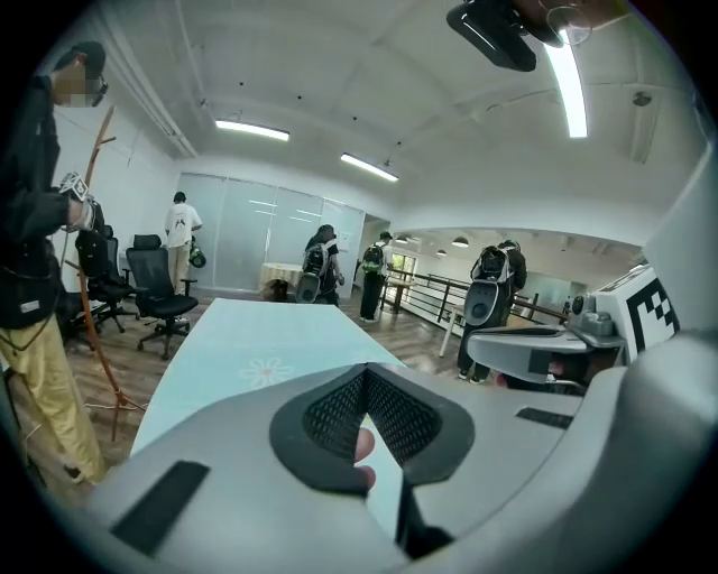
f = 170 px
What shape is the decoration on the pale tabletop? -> A flower outline
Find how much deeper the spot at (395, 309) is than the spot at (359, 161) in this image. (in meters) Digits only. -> 1.42
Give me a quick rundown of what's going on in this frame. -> It's a wide view of a bright indoor room with several people standing around, some wearing backpack-style gear. A grey gripper with black textured jaws fills the foreground, in front of a pale table. Office chairs, a coat stand and frosted glass panels are visible further back.
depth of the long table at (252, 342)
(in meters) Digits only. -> 0.56
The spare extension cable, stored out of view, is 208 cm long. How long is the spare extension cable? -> 208 cm
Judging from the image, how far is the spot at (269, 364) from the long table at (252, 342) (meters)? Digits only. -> 0.15
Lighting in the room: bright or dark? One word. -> Bright
